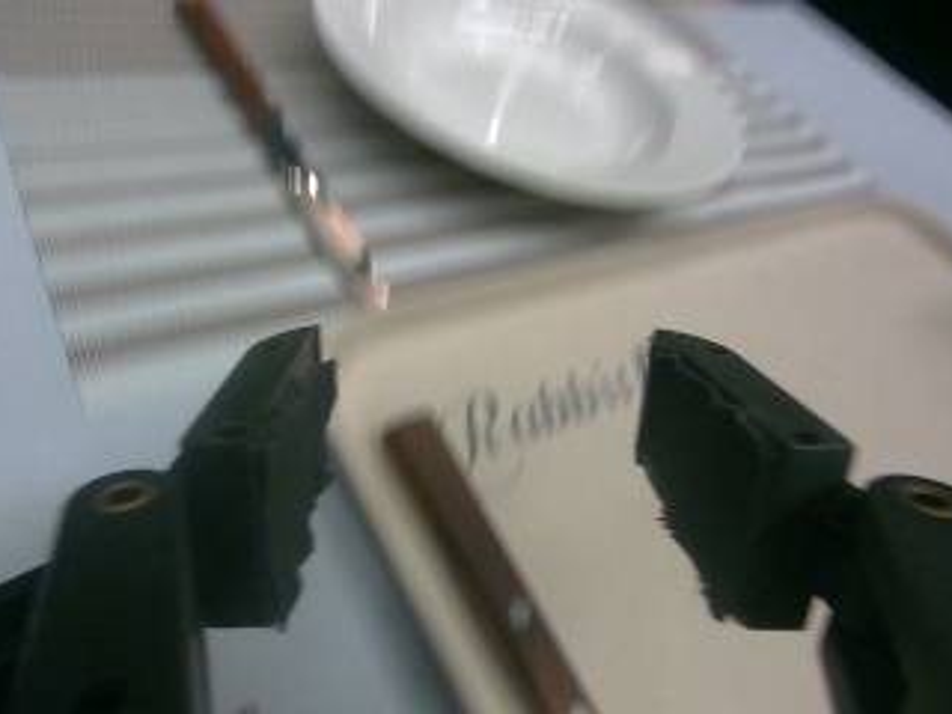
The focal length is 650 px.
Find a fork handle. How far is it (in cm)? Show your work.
Pixel: (471, 528)
Edges: (461, 587), (510, 560)
Size in the image = sqrt((510 - 461)^2 + (587 - 560)^2) = 56 px
Real size: about 1.6 cm
Distance from the camera = focal length * real size / size in the image = 650 * 1.6 / 56 = 18.6 cm
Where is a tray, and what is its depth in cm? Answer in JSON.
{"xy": [840, 340], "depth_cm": 28.6}
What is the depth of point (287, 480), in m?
0.078
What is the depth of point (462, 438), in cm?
20.0
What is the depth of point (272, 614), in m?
0.076
